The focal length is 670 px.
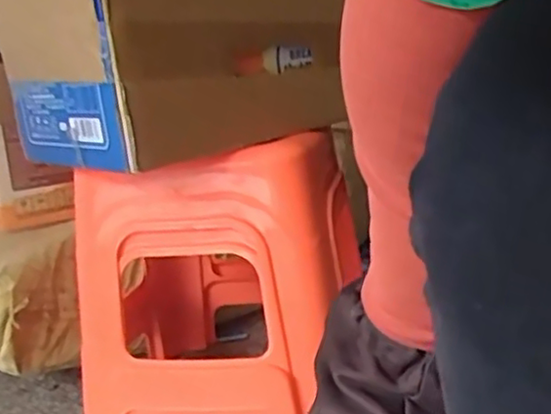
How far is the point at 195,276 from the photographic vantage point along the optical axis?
0.936m

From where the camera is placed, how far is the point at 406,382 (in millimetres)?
347

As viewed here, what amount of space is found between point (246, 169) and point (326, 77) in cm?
15.5

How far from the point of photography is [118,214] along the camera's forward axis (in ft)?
2.168

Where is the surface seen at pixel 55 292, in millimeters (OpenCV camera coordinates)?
(-271, 106, 834)

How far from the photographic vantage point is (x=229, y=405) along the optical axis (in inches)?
25.85

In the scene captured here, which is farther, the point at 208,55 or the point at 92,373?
the point at 92,373

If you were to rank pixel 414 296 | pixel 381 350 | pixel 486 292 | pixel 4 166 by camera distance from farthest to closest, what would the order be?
pixel 4 166 → pixel 381 350 → pixel 414 296 → pixel 486 292

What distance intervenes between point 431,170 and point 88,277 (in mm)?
551

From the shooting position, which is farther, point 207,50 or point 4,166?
point 4,166

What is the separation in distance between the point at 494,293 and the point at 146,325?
0.804m

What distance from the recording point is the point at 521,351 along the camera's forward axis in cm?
15.9

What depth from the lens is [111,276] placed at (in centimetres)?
65.6

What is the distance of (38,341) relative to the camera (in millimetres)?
825

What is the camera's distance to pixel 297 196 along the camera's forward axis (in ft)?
2.052

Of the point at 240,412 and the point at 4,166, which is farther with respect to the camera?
the point at 4,166

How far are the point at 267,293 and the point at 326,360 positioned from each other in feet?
0.861

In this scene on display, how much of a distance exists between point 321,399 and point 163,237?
0.311m

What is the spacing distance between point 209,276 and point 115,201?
308 millimetres

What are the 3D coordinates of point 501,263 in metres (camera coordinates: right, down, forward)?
(0.052, 0.013, 0.152)

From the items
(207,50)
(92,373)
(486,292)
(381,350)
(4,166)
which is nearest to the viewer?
(486,292)

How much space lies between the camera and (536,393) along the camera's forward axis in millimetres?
163

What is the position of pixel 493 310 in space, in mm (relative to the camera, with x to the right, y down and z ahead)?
(53, 25, 159)
